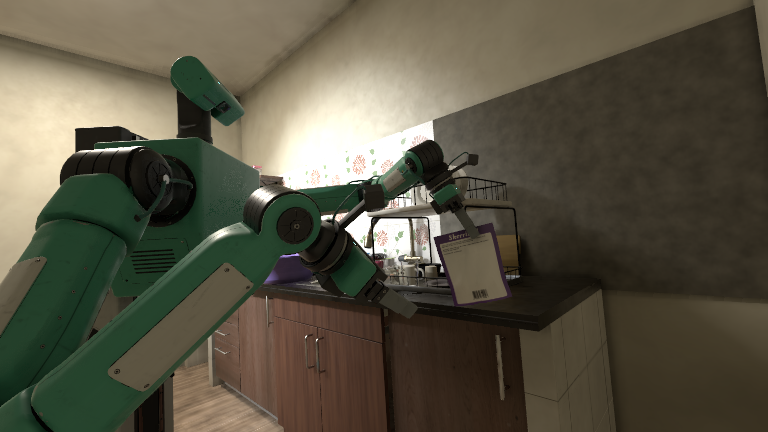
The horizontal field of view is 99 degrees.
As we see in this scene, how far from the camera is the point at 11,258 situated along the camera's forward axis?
223.7 centimetres

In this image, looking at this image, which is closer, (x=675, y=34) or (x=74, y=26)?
(x=675, y=34)

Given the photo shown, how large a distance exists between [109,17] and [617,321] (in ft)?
10.937

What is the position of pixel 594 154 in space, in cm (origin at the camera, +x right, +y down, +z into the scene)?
(78.2, -22.8, 122.1)

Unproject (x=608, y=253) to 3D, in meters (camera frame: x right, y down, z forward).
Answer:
(0.813, 0.136, 1.190)

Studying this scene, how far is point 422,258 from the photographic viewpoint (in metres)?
1.743

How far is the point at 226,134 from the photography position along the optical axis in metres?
3.343

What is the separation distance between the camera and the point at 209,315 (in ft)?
1.030

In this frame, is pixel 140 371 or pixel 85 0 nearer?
pixel 140 371

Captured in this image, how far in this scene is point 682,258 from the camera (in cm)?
105.2

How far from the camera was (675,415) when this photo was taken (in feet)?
3.514

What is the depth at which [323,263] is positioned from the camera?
0.387m

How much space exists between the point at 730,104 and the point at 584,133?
38.1 cm

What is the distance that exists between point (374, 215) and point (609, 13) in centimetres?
113.5

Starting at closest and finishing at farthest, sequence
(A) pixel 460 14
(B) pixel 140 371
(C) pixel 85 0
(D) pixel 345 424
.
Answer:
(B) pixel 140 371 → (D) pixel 345 424 → (A) pixel 460 14 → (C) pixel 85 0

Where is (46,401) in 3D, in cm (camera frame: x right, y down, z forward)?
(-27.3, 15.0, 26.6)

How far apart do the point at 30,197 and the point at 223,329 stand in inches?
65.14

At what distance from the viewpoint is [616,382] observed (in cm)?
118.2

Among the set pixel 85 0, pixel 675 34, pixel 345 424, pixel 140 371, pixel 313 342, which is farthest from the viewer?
pixel 85 0

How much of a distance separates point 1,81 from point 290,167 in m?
1.996

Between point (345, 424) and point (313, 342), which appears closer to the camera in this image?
point (345, 424)

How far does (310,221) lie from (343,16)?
2377mm

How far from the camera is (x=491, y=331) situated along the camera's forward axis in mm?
930
